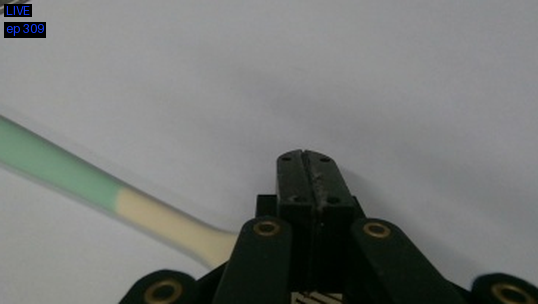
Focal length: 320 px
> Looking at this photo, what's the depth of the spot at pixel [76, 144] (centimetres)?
13.2
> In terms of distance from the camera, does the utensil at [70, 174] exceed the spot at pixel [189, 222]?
Yes
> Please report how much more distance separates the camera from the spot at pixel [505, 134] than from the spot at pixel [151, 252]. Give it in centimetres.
3.3
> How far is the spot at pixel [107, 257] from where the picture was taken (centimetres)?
9.3
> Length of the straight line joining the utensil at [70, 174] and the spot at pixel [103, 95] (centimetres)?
3.8
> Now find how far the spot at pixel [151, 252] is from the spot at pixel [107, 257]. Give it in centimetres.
1.3
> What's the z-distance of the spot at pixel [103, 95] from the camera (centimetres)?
14.2
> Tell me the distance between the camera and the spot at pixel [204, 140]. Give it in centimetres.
13.0
